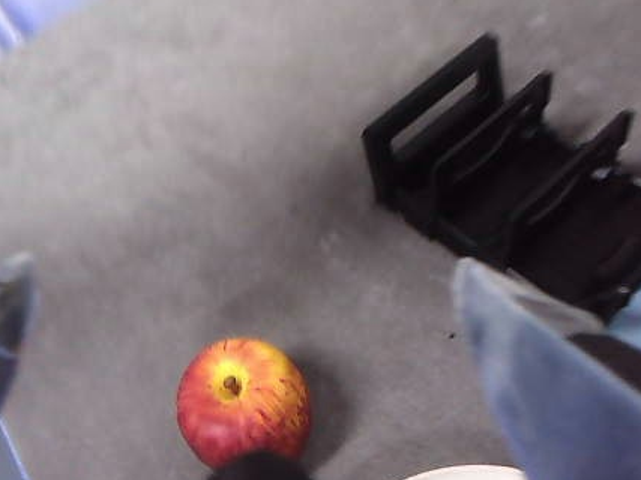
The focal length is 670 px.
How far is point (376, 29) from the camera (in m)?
0.61
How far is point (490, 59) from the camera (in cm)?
45.9
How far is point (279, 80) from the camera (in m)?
0.60
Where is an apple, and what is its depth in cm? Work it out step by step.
Location: (242, 399)
Edges: (176, 408), (308, 393)
Size in pixels = sqrt((308 - 176)**2 + (408 - 393)**2) = 133 px
Physical size ~ 7.2 cm
Depth = focal length * physical size / size in pixels = 670 * 7.2 / 133 = 36.3 cm
